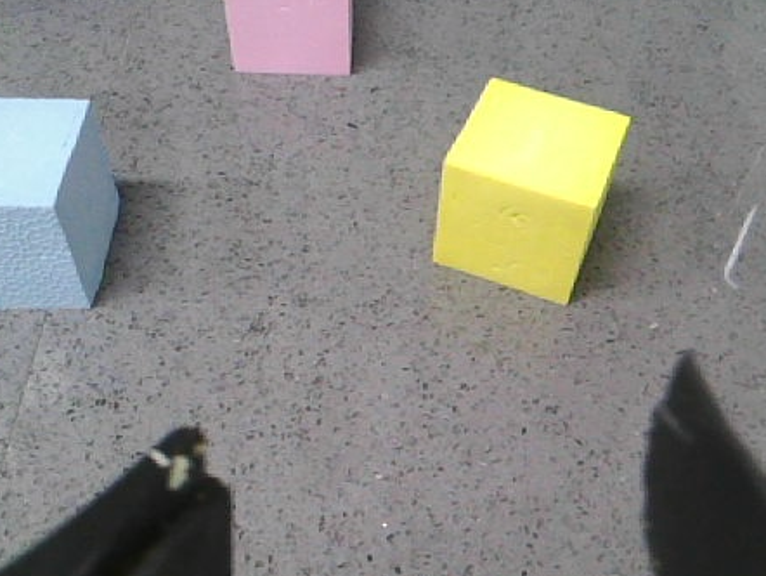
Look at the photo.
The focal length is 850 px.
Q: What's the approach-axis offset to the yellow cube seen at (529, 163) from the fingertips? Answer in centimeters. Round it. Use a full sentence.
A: In the pointing direction, the distance still to close between the jaws and the yellow cube seen at (529, 163) is 22 cm.
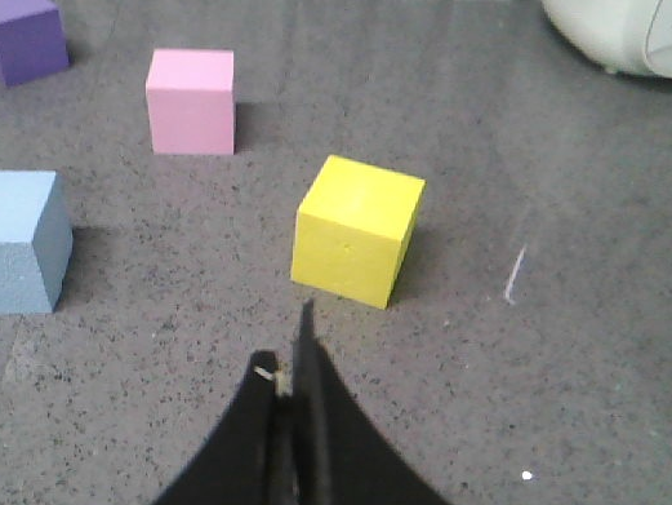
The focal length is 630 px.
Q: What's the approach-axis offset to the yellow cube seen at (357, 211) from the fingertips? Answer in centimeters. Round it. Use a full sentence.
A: In the pointing direction, the distance still to close between the jaws and the yellow cube seen at (357, 211) is 24 cm.
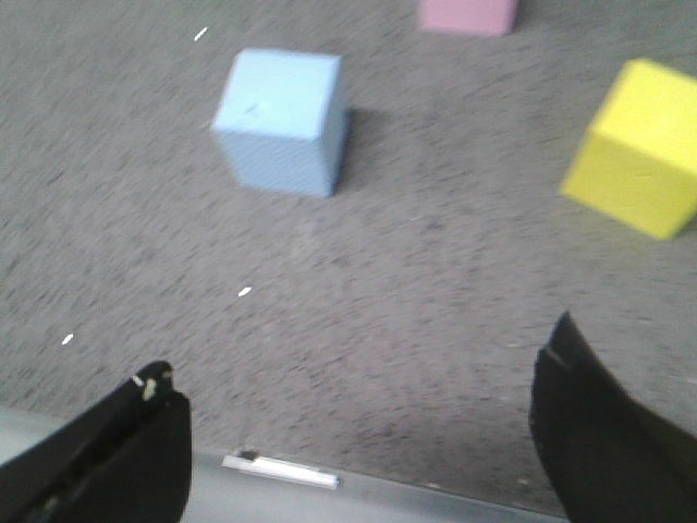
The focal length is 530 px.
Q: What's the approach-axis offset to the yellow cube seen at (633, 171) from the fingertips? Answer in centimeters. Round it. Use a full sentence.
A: In the pointing direction, the distance still to close between the jaws and the yellow cube seen at (633, 171) is 18 cm.
